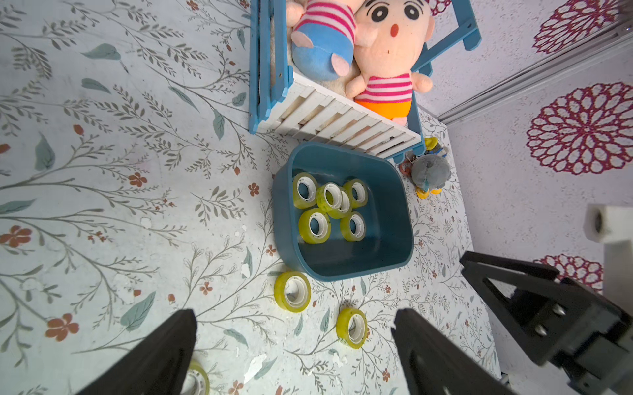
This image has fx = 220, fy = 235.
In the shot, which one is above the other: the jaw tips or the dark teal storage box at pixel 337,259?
The dark teal storage box at pixel 337,259.
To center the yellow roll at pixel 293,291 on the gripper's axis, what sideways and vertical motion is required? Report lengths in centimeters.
Left: 1.0 centimeters, down: 15.3 centimeters.
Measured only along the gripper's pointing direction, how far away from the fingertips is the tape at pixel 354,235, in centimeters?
Approx. 24.1 centimeters.
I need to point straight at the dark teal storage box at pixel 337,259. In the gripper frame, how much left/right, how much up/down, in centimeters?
Right: 5.8 centimeters, down: 16.0 centimeters.
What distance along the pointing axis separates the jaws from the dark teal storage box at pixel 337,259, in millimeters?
Approx. 212 millimeters.
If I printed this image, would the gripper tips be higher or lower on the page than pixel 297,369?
Higher.
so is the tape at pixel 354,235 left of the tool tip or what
No.
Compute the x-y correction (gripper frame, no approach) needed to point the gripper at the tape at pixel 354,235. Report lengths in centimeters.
Right: 9.0 centimeters, down: 13.5 centimeters.
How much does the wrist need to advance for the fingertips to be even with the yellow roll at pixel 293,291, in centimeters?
Approx. 14.8 centimeters.
